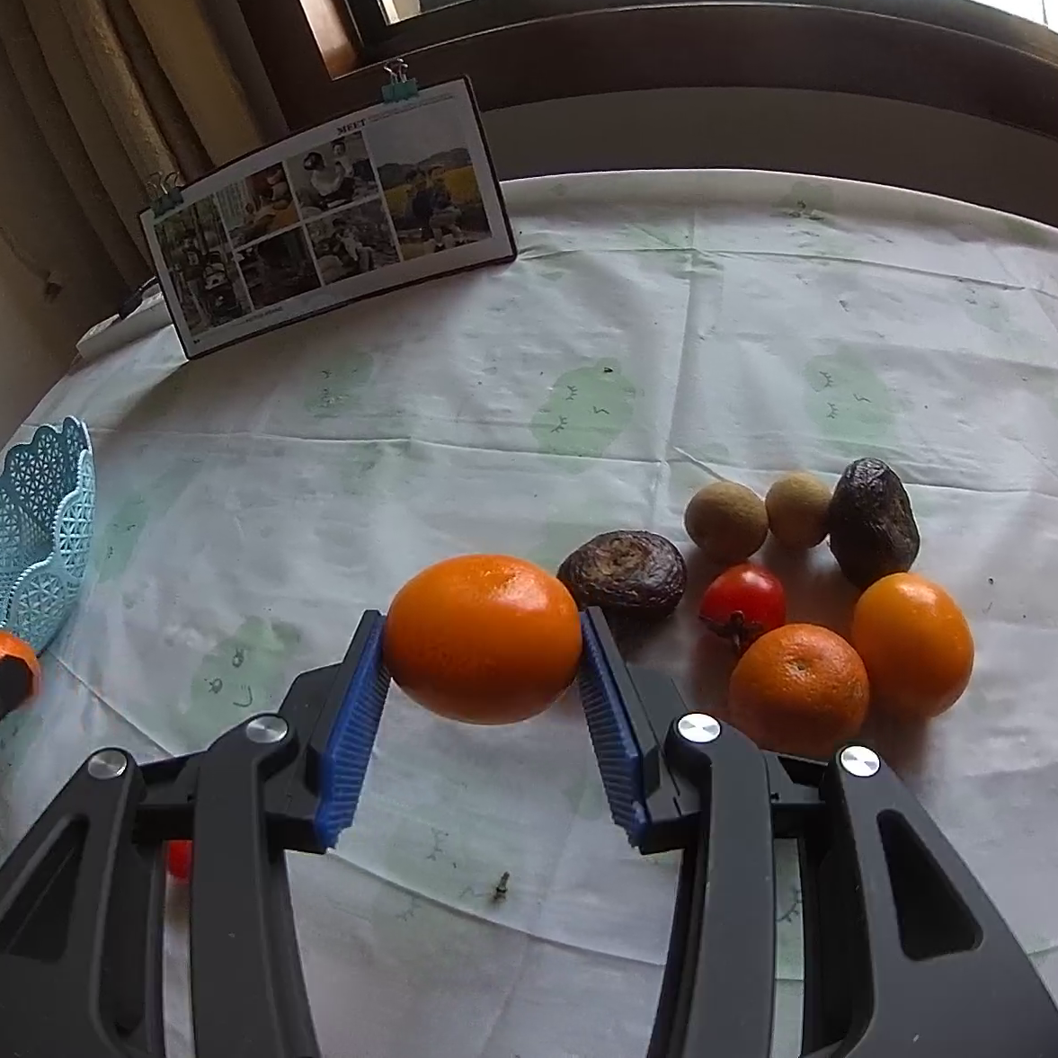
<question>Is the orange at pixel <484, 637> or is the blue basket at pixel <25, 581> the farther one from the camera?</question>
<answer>Looks like the blue basket.</answer>
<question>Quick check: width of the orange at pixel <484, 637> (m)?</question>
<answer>My estimate is 0.039 m.</answer>
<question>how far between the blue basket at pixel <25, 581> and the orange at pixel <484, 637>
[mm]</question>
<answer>Straight line: 239 mm.</answer>
